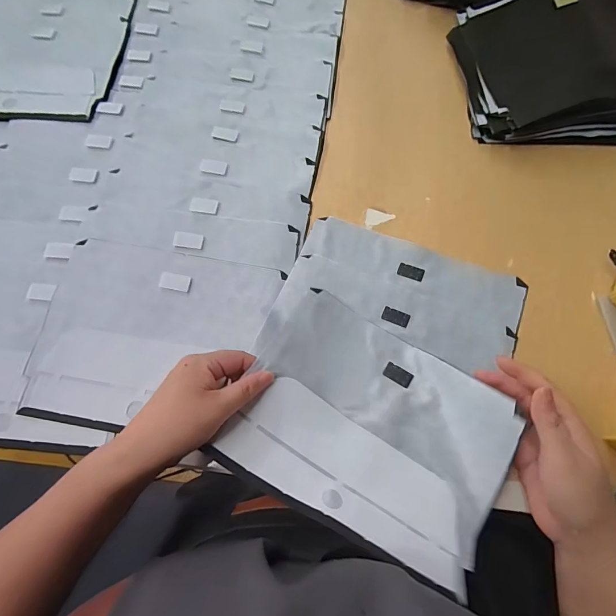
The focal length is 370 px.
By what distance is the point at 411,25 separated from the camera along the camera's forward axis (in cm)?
57.3

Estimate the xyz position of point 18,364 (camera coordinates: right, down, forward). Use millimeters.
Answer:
(-298, 60, 394)

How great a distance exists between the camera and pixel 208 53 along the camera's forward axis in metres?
0.563

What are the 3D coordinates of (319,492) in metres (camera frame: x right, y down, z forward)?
(0.011, 0.156, 0.305)

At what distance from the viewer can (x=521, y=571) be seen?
378 millimetres

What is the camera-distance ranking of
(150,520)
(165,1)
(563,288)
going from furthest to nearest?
1. (165,1)
2. (150,520)
3. (563,288)

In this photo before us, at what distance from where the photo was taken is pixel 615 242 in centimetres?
41.9

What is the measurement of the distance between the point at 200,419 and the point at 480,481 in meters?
0.248

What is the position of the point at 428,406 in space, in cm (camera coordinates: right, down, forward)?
(12.0, 9.8, 35.6)

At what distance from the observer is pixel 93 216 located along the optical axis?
1.510 feet

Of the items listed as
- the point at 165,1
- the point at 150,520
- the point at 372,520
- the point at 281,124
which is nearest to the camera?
the point at 372,520

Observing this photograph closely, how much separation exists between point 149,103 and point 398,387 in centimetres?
49.9

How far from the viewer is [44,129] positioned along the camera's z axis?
1.734ft

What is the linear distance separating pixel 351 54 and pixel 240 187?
0.904 feet

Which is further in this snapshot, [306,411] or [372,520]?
[306,411]

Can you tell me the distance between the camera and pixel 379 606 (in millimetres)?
216

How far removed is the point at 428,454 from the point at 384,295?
0.171 m

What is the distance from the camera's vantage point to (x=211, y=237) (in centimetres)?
44.5

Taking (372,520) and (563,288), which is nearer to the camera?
(372,520)

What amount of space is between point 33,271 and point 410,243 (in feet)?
1.428

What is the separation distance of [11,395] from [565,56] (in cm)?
74.7

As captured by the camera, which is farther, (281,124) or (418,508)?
(281,124)

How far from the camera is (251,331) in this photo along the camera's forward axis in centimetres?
40.5
